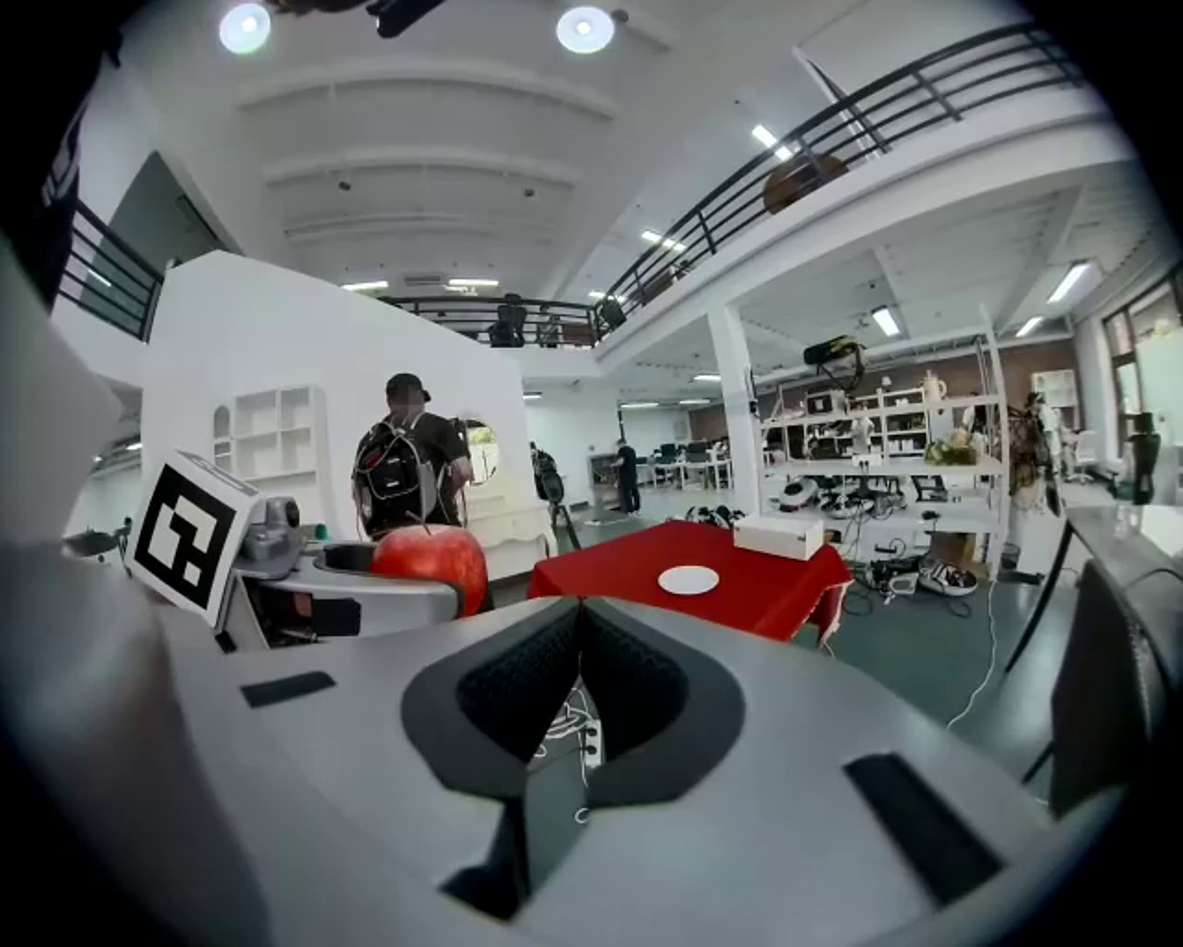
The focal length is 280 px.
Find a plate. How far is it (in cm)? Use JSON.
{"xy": [688, 579], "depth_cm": 67.8}
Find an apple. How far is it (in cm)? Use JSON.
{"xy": [427, 559], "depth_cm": 17.1}
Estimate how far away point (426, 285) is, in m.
5.494
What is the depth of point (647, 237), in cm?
505.4
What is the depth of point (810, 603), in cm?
53.5
